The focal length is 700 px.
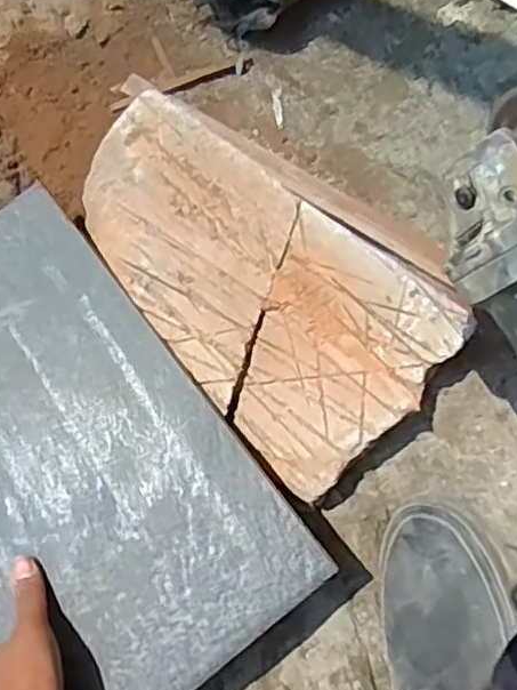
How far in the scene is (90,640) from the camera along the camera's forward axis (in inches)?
19.85

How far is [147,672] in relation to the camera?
0.495m

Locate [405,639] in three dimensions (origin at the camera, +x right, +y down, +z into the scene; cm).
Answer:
(11.0, 22.2, 56.9)

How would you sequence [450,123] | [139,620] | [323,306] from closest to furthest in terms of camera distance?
[139,620] → [323,306] → [450,123]

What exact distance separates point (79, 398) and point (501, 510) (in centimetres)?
35.7

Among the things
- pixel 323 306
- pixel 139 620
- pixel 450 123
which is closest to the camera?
pixel 139 620

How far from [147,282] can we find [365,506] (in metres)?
0.267

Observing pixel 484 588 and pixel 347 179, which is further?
pixel 347 179

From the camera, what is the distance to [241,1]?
2.146ft

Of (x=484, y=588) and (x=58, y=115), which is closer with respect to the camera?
(x=484, y=588)

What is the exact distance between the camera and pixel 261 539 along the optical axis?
512 millimetres

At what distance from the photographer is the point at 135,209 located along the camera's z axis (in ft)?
1.905

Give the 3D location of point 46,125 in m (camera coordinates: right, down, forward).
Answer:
(-0.216, -0.224, 0.677)

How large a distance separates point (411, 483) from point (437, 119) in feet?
1.073

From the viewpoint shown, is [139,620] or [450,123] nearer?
[139,620]

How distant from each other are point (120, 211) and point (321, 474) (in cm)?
27.3

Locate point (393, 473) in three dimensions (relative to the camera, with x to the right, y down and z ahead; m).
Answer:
(0.115, 0.110, 0.633)

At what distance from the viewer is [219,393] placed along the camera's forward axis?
22.02 inches

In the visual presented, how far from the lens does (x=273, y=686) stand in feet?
2.038

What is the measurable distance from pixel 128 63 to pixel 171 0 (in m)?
0.084

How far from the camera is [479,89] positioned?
2.092ft

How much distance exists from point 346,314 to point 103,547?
0.844 ft

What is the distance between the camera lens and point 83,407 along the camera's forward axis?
0.541 meters
